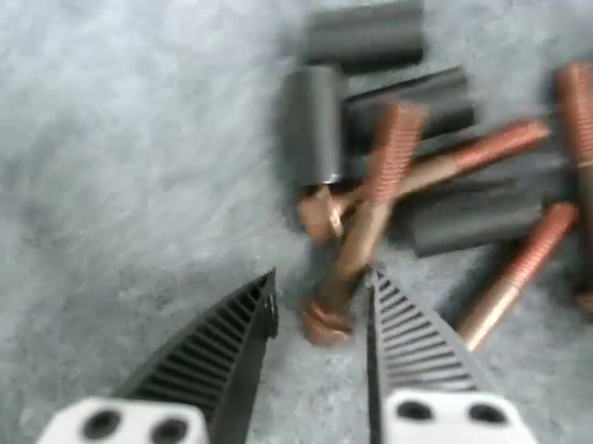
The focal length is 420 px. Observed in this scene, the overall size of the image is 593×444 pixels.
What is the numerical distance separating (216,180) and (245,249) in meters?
0.03

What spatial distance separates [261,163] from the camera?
5.36 inches

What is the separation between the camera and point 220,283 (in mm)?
139

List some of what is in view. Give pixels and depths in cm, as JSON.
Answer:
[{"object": "copper bolt", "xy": [370, 212], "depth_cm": 12.1}]

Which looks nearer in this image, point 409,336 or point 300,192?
point 409,336

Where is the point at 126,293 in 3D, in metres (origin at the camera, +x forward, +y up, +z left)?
(0.144, -0.024, 0.058)

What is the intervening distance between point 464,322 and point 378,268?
1.16 inches

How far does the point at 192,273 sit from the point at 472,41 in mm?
114

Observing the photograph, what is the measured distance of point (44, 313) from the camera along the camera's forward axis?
148 mm

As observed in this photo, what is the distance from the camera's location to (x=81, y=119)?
0.14m

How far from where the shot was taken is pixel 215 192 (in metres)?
0.14

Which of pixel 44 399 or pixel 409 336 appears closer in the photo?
pixel 409 336

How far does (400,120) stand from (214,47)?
0.07 metres

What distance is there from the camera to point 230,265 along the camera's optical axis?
5.46 inches

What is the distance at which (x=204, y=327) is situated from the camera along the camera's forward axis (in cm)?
10.3

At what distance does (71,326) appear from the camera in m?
0.15

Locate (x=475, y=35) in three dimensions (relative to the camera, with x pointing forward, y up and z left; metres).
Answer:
(0.125, 0.056, -0.054)

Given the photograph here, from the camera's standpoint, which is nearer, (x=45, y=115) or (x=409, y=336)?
(x=409, y=336)
